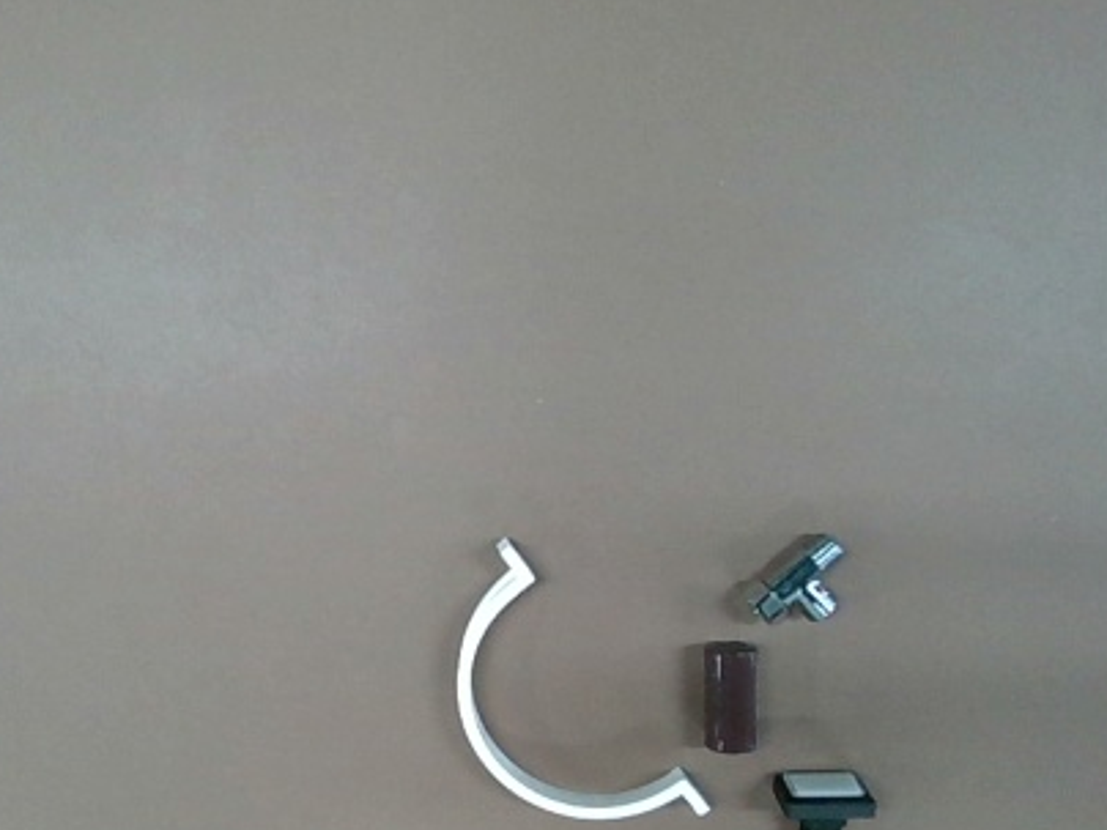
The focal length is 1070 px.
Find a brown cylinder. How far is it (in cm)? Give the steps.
Position in the image: (730, 661)
Edge pixels: (731, 642), (731, 751)
Span in the image = 751 - 642 = 109 px
Actual span ≈ 6.3 cm
Distance from the camera = focal length · actual span / span in the image = 1070 · 6.3 / 109 = 61.8 cm
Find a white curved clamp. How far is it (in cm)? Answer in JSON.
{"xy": [667, 790], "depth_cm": 62.3}
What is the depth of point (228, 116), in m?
0.606
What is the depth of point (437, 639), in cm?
64.4
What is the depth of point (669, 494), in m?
0.618
